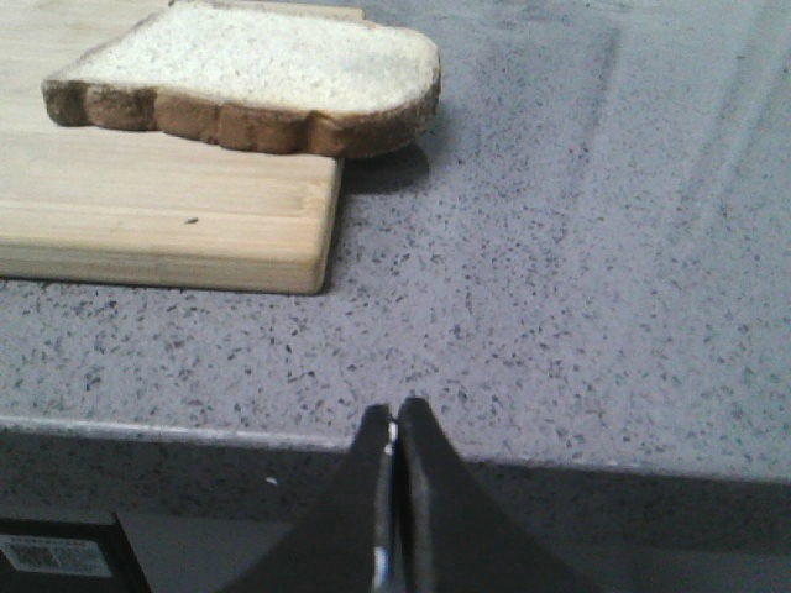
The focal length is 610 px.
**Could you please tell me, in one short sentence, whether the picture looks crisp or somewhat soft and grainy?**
The picture looks somewhat soft and grainy.

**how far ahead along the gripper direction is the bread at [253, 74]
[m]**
0.155

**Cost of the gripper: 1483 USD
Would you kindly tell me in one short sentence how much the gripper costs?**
The gripper costs 1483 USD.

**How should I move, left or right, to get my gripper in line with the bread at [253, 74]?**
left

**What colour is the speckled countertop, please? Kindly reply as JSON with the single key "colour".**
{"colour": "grey"}

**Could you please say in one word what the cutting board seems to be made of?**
Wood

